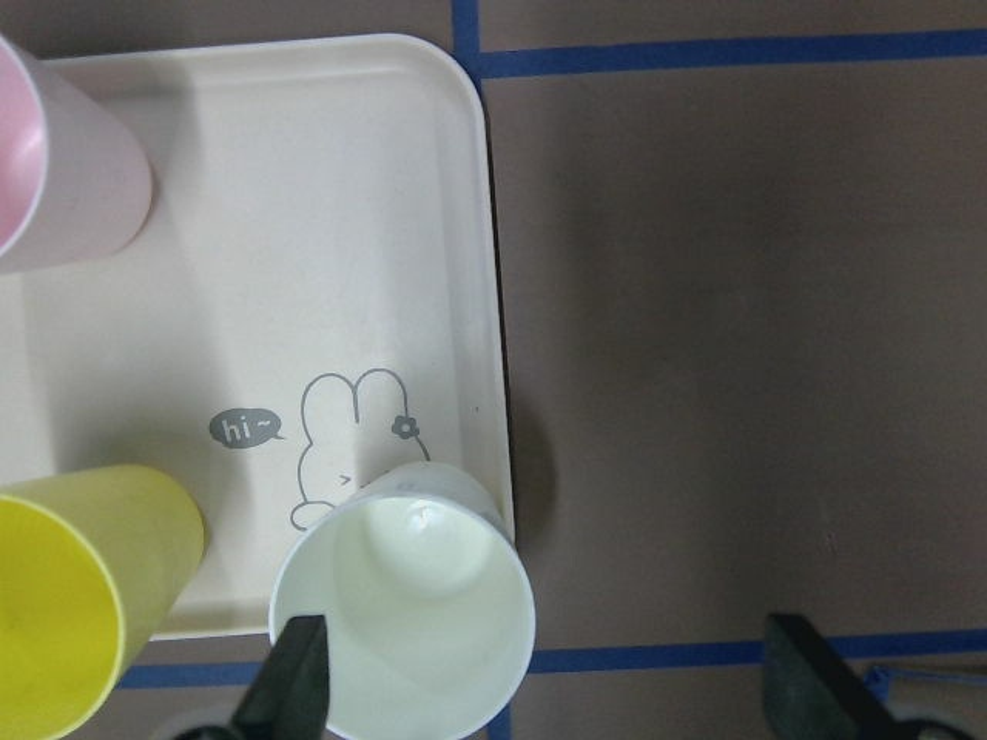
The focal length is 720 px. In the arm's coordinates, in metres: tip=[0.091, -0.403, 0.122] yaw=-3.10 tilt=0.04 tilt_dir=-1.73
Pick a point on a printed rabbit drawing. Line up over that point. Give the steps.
Printed rabbit drawing: at (352, 424)
Where the gripper would land: (527, 491)
Error right in the image ≈ -0.069 m
Error up in the image ≈ 0.029 m
Image right, in the arm's axes = (cos(yaw), sin(yaw)) = (cos(-3.10), sin(-3.10)) = (-0.999, -0.042)
Image up, in the arm's axes = (-sin(yaw), cos(yaw)) = (0.042, -0.999)
Move = error right · image right + error up · image up = -0.069 · (-0.999, -0.042) + 0.029 · (0.042, -0.999) = (0.070, -0.026) m
New position = tip + move = (0.091, -0.403) + (0.070, -0.026) = (0.161, -0.429) m
Length of the move = √(0.070² + (-0.026)²) = 0.075 m
Already lined up (within 0.02 m)? 0.075 ≥ 0.02, so no
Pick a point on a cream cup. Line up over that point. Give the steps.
Cream cup: at (404, 609)
Where the gripper would land: (527, 491)
Error right in the image ≈ -0.049 m
Error up in the image ≈ -0.043 m
Image right, in the arm's axes = (cos(yaw), sin(yaw)) = (cos(-3.10), sin(-3.10)) = (-0.999, -0.042)
Image up, in the arm's axes = (-sin(yaw), cos(yaw)) = (0.042, -0.999)
Move = error right · image right + error up · image up = -0.049 · (-0.999, -0.042) + (-0.043) · (0.042, -0.999) = (0.047, 0.045) m
New position = tip + move = (0.091, -0.403) + (0.047, 0.045) = (0.138, -0.358) m
Length of the move = √(0.047² + 0.045²) = 0.065 m
Already lined up (within 0.02 m)? 0.065 ≥ 0.02, so no
